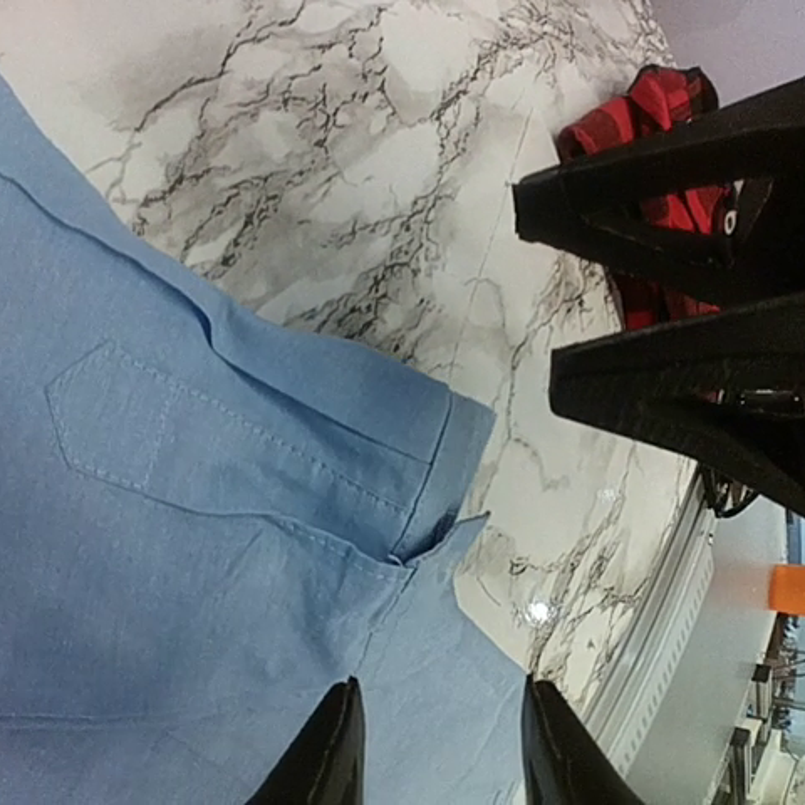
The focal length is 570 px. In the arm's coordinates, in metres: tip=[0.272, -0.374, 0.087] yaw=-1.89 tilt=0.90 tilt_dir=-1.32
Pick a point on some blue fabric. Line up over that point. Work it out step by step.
Blue fabric: pixel (176, 507)
Spot straight below the gripper: (241, 606)
Gap right in the picture ~ -0.017 m
Gap up in the picture ~ 0.030 m
Picture right, in the arm's axes = (cos(yaw), sin(yaw)) = (cos(-1.89), sin(-1.89)) = (-0.314, -0.949)
Picture up, in the arm's axes = (-sin(yaw), cos(yaw)) = (0.949, -0.314)
Move = gap right * picture right + gap up * picture up = -0.017 * (-0.314, -0.949) + 0.030 * (0.949, -0.314) = (0.034, 0.007) m
Target = tip + move = (0.272, -0.374) + (0.034, 0.007) = (0.306, -0.367) m
Length of the move = sqrt(0.034**2 + 0.007**2) = 0.035 m
Lined up before moving (within 0.02 m)? 0.035 >= 0.02, so no
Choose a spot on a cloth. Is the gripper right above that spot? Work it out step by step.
Cloth: pixel (664, 96)
Spot straight below the gripper: (241, 606)
Gap right in the picture ~ 0.245 m
Gap up in the picture ~ 0.249 m
Picture right, in the arm's axes = (cos(yaw), sin(yaw)) = (cos(-1.89), sin(-1.89)) = (-0.314, -0.949)
Picture up, in the arm's axes = (-sin(yaw), cos(yaw)) = (0.949, -0.314)
Move = gap right * picture right + gap up * picture up = 0.245 * (-0.314, -0.949) + 0.249 * (0.949, -0.314) = (0.159, -0.311) m
Target = tip + move = (0.272, -0.374) + (0.159, -0.311) = (0.431, -0.685) m
Length of the move = sqrt(0.159**2 + (-0.311)**2) = 0.349 m
Lined up (within 0.02 m)? 0.349 >= 0.02, so no
